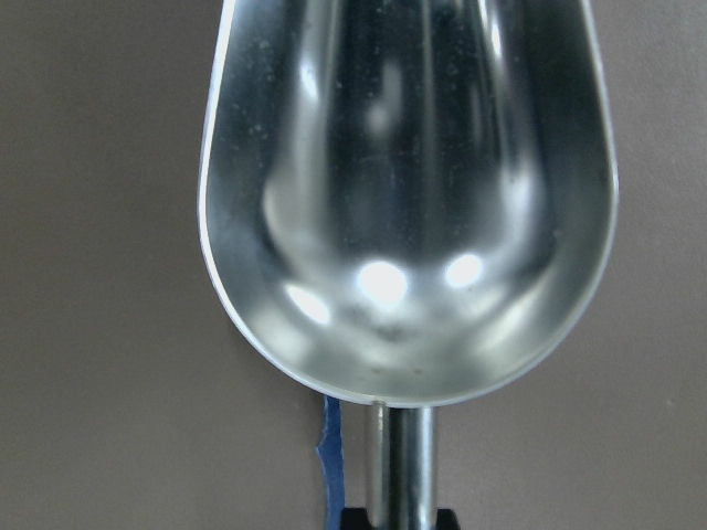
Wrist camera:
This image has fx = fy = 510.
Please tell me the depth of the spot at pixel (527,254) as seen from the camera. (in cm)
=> Depth: 14.7 cm.
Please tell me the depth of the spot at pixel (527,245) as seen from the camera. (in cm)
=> Depth: 14.7 cm.
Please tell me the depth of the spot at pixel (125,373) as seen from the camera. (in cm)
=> Depth: 18.0 cm.
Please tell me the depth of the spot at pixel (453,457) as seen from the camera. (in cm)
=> Depth: 18.7 cm.
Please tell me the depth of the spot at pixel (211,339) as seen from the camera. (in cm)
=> Depth: 17.7 cm.
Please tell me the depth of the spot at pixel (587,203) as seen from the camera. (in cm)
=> Depth: 15.5 cm.
